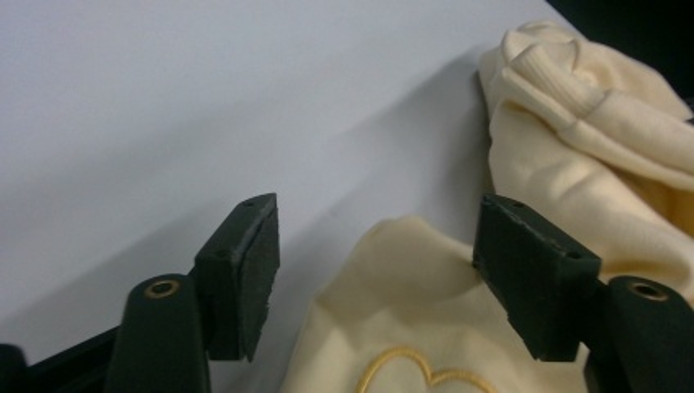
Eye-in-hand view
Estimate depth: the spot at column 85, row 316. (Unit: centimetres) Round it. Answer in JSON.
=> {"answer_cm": 11}
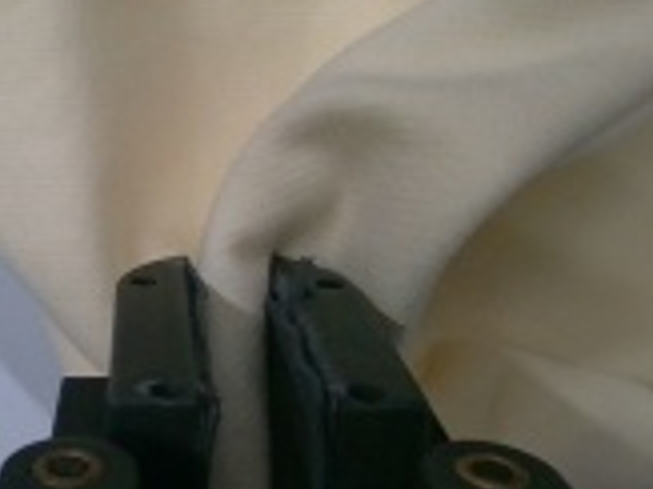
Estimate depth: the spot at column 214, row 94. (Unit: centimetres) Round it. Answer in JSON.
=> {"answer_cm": 13}
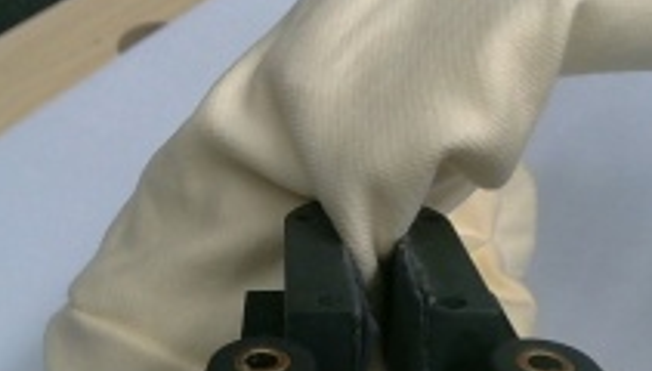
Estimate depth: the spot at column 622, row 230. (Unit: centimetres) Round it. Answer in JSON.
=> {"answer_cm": 35}
